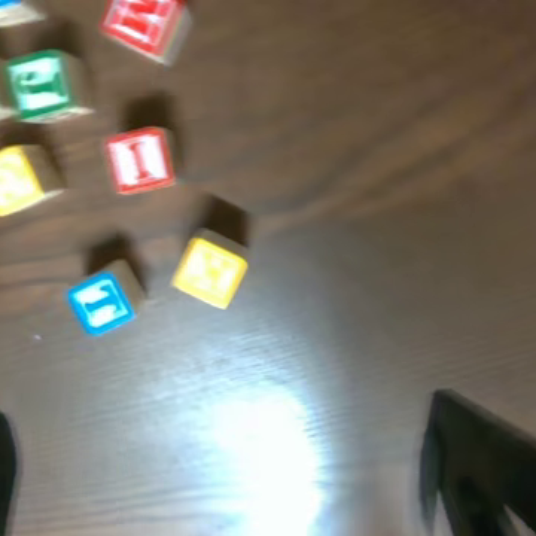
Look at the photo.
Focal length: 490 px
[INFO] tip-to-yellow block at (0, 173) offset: 11.3 cm left, then 0.8 cm up, then 18.6 cm forward
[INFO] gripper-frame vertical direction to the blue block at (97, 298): down
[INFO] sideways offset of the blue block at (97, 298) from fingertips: 6.3 cm left
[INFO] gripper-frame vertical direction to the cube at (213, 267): down
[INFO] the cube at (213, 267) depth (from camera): 26.1 cm
